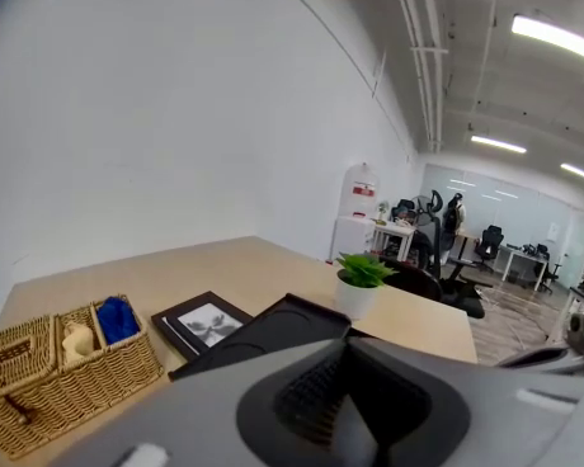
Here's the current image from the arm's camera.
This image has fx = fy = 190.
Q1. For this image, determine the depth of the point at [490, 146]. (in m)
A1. Roughly 2.543 m from the viewpoint.

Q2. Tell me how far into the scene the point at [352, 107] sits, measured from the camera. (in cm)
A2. Approximately 137.8 cm.

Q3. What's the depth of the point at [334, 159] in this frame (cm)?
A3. Around 139.5 cm.

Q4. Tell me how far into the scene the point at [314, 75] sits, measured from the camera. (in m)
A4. Its depth is about 0.996 m.

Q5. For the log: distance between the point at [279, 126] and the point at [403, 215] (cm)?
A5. approx 270.2 cm

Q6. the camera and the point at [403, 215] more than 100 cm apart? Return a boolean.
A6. true

